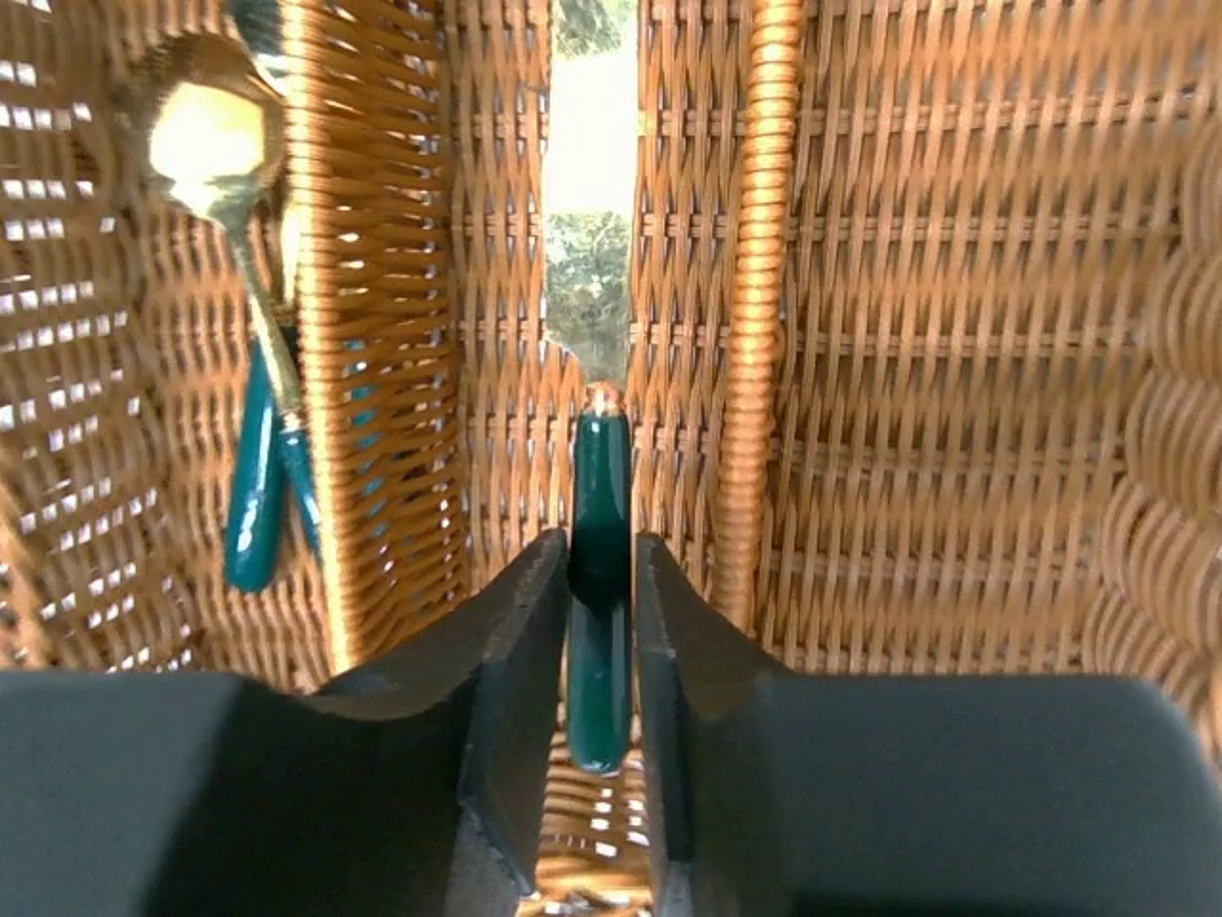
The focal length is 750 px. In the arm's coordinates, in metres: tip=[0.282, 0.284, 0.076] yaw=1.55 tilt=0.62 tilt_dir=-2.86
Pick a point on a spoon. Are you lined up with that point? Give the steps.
Spoon: pixel (205, 119)
Going straight down, the gripper lands at: (598, 549)
Gap right in the image ≈ -0.116 m
Gap up in the image ≈ 0.090 m
Image right, in the arm's axes = (cos(yaw), sin(yaw)) = (cos(1.55), sin(1.55)) = (0.021, 1.000)
Image up, in the arm's axes = (-sin(yaw), cos(yaw)) = (-1.000, 0.021)
Move = gap right * image right + gap up * image up = -0.116 * (0.021, 1.000) + 0.090 * (-1.000, 0.021) = (-0.092, -0.114) m
Goal = tip + move = (0.282, 0.284) + (-0.092, -0.114) = (0.190, 0.170) m
Distance to move = sqrt((-0.092)^2 + (-0.114)^2) = 0.146 m
Lined up (within 0.02 m)? 0.146 >= 0.02, so no
